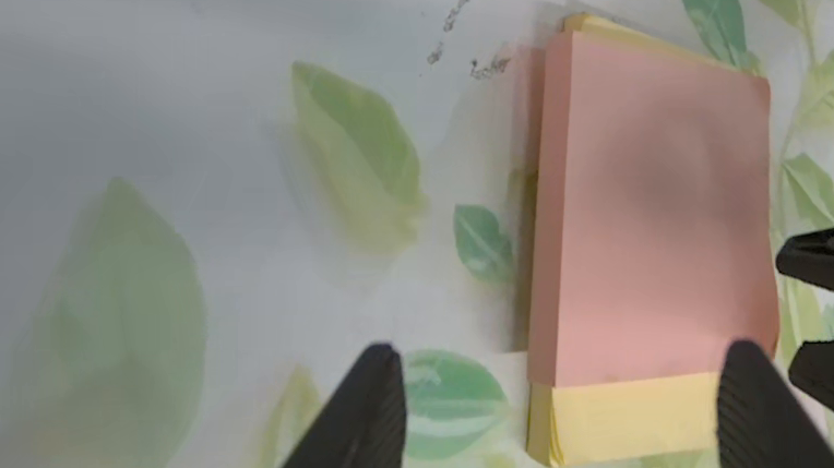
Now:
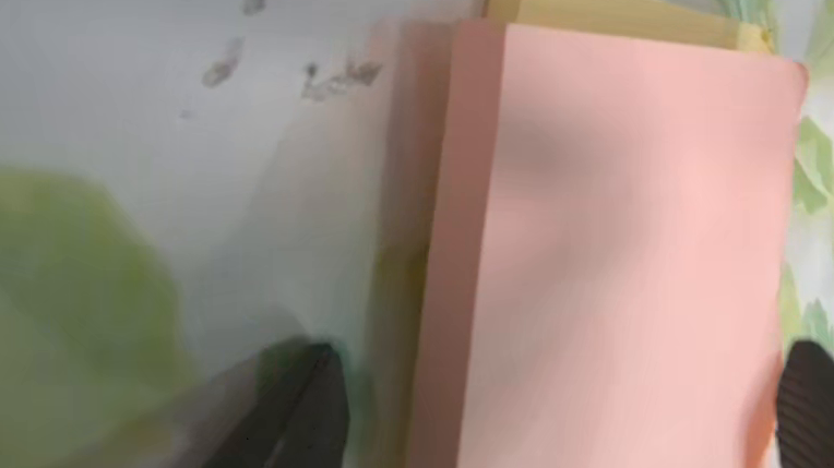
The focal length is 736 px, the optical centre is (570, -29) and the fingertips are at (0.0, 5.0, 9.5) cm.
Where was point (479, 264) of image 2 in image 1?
[565, 166]
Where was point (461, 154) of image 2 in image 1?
[553, 109]
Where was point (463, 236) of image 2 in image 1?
[556, 153]
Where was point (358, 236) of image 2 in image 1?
[500, 157]
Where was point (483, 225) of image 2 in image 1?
[566, 143]
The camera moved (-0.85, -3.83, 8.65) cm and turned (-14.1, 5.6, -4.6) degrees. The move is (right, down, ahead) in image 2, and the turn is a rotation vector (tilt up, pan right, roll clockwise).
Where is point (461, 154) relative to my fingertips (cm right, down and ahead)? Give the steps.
In image 1: (553, 109)
Lens distortion: small
With the camera's turn undone = (553, 109) rotated by (14.1, -5.6, 4.6) degrees = (477, -78)
Shift in y = -78 - 154 = -232 px
Pixels from centre = -78 - (-29) = -49 px
Depth = (focal length × move down - pixels from centre × move ahead) / shift = (736 × (-3.83) - (-49) × 8.65) / (-232) = (-2818.88 - (-423.85)) / (-232) = -2395.03 / (-232) = 10.3 cm
Right of the camera ≈ -1.5 cm
Down from the camera ≈ 2.4 cm
From the fingertips = (right, down, depth) - fingertips = (-1.5, 2.4, 10.3) - (0.0, 5.0, 9.5) = (-1.5, -2.6, 0.8) cm
Would closing now pinch that exact spot? no
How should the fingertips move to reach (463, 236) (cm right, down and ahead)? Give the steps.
In image 1: (556, 153)
Lens distortion: small
With the camera's turn undone = (556, 153) rotated by (14.1, -5.6, 4.6) degrees = (478, -36)
Shift in y = -36 - 236 = -272 px
Pixels from centre = -36 - (-29) = -7 px
Depth = (focal length × move down - pixels from centre × move ahead) / shift = (736 × (-3.83) - (-7) × 8.65) / (-272) = (-2818.88 - (-60.55)) / (-272) = -2758.33 / (-272) = 10.1 cm
Right of the camera ≈ -1.5 cm
Down from the camera ≈ 3.4 cm
From the fingertips = (right, down, depth) - fingertips = (-1.5, 3.4, 10.1) - (0.0, 5.0, 9.5) = (-1.5, -1.6, 0.6) cm
Would closing now pinch that exact spot? maybe
